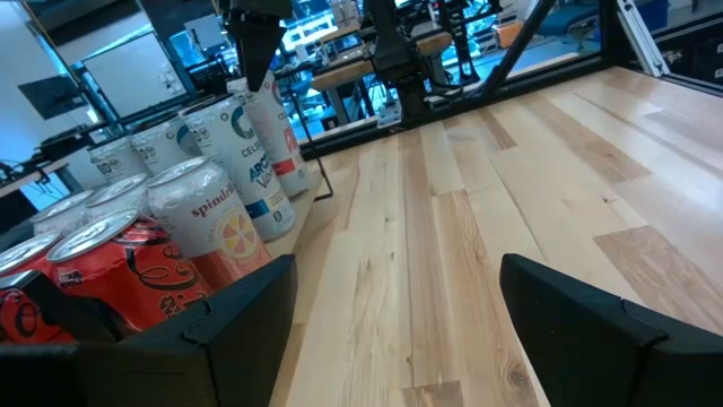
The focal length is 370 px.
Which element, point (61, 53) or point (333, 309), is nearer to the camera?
point (333, 309)

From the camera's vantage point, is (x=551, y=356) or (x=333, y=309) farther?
(x=333, y=309)

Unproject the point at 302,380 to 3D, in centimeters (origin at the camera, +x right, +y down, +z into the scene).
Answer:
(-4.9, 13.6, 28.6)

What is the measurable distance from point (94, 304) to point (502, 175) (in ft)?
1.345

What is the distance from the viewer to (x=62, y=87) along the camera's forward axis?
7.747ft

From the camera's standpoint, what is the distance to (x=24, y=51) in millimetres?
3092

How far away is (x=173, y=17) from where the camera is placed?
3152 millimetres

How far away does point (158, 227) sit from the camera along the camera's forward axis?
0.775ft

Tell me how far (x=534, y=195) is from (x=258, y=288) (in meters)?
0.371

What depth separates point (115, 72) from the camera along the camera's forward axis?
3.284 metres

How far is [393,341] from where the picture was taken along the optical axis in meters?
0.288

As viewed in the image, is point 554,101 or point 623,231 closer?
point 623,231

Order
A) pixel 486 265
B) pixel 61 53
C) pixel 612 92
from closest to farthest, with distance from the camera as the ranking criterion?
pixel 486 265 → pixel 612 92 → pixel 61 53

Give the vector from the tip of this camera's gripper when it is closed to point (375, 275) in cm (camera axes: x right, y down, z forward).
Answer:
(0.1, 4.9, 25.6)

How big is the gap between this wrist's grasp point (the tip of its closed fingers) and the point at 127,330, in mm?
193

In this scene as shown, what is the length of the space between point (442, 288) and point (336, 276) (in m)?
0.119

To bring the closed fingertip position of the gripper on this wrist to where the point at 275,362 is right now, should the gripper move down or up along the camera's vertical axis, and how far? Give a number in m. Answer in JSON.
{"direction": "down", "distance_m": 0.019}

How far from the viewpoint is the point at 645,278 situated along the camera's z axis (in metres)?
0.258

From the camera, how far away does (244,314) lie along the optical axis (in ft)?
0.232

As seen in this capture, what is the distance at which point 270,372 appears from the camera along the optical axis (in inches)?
3.38

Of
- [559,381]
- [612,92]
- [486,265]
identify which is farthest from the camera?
[612,92]

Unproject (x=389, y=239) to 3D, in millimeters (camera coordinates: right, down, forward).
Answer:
(28, 36, 411)

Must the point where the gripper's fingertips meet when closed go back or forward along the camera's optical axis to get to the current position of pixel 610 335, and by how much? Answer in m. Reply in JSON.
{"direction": "back", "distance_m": 0.045}

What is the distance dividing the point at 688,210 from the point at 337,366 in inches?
12.34

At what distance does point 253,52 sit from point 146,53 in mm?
3575

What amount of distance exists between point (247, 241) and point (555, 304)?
0.902 feet

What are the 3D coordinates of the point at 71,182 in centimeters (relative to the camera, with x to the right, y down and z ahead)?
(-188.8, -15.8, 233.4)
